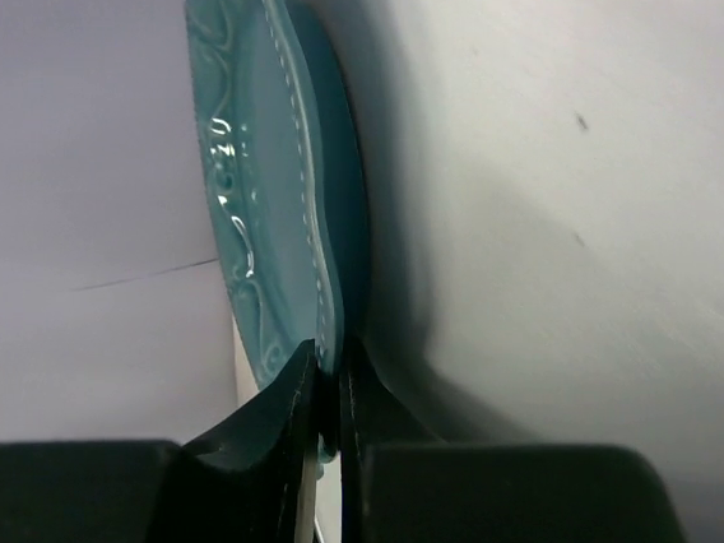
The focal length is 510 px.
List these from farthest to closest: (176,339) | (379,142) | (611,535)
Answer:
1. (176,339)
2. (379,142)
3. (611,535)

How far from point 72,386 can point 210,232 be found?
0.781 ft

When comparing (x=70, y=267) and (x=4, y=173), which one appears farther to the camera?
(x=70, y=267)

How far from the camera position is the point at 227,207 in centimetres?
23.7

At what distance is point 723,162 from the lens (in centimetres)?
4.4

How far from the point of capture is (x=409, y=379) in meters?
0.121

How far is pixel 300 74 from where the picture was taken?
123 mm

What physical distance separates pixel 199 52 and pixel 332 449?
17.2 cm

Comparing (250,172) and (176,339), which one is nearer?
(250,172)

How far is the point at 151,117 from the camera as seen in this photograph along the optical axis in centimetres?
34.8

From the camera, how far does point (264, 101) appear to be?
0.200 meters

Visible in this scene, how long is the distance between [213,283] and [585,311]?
17.28 inches

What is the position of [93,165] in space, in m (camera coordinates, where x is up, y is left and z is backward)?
(0.076, 0.193, -0.357)

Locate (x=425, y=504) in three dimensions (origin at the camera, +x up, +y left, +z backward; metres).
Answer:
(-0.015, -0.004, -0.032)

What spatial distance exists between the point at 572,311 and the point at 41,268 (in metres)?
0.440

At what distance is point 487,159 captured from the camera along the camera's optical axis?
0.251 feet

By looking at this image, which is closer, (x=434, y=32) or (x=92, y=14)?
(x=434, y=32)

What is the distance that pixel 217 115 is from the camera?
0.740ft

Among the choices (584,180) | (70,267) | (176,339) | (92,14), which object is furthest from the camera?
(176,339)

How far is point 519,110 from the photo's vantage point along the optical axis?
0.067m

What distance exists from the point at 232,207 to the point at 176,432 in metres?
0.476

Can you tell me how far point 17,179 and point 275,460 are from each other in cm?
36.5

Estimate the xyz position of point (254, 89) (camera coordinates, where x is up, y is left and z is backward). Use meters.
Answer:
(0.073, 0.044, -0.204)
